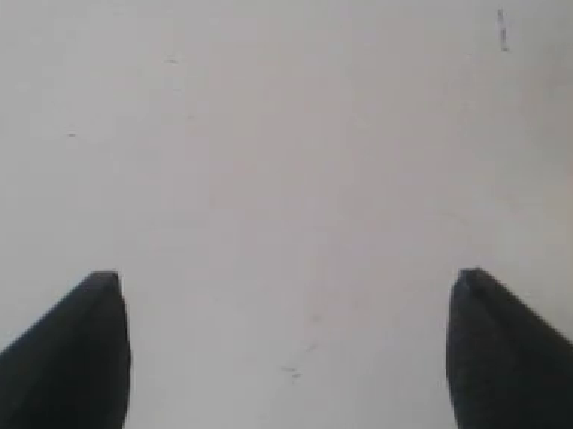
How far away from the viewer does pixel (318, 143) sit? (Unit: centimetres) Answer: 43.8
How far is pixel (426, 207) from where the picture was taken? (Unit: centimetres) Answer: 41.0
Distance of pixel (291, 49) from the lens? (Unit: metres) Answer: 0.465
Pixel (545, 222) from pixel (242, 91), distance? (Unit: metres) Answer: 0.196
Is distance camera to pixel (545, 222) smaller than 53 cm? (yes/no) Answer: yes
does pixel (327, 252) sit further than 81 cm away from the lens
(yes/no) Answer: no
